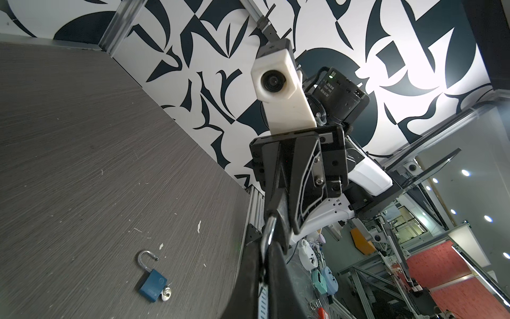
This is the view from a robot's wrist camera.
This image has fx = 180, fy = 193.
how much left or right till im lined up with the small dark padlock
No need to be exact.
Left: 19 centimeters
How far does the arm still need to advance before the fingertips are even with the small dark padlock? No need to be exact.
12 centimeters
